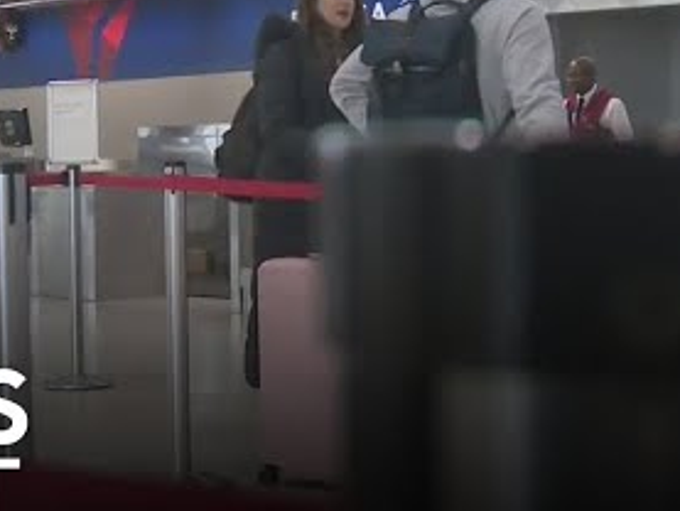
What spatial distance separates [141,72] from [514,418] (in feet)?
39.5

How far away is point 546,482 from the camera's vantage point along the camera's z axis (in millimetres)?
1298

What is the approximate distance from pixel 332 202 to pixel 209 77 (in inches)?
446

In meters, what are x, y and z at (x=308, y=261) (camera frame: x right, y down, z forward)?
(-0.08, 0.02, 3.71)

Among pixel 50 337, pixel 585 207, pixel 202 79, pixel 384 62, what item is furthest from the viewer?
pixel 202 79

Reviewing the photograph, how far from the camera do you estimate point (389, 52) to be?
3630 mm

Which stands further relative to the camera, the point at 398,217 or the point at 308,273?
the point at 308,273

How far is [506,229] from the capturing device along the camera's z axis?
4.10 ft

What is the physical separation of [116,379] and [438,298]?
4670mm

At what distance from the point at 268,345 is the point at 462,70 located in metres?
0.88

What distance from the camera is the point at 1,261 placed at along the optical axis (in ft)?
11.0

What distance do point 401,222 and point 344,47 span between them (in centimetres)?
314

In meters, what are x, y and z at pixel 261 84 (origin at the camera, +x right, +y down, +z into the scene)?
(-0.24, -0.52, 4.29)

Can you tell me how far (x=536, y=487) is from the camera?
4.27 ft

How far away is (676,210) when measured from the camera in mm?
1235

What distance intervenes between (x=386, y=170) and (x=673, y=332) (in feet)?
0.93

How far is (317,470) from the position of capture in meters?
3.73

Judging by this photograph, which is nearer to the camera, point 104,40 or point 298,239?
point 298,239

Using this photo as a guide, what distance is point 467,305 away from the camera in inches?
49.4

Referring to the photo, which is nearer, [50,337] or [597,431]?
[597,431]

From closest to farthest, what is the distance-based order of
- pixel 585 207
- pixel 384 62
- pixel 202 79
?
pixel 585 207
pixel 384 62
pixel 202 79

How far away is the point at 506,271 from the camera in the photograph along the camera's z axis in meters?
1.24

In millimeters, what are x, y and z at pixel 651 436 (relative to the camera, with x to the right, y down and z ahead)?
(271, 158, 1280)
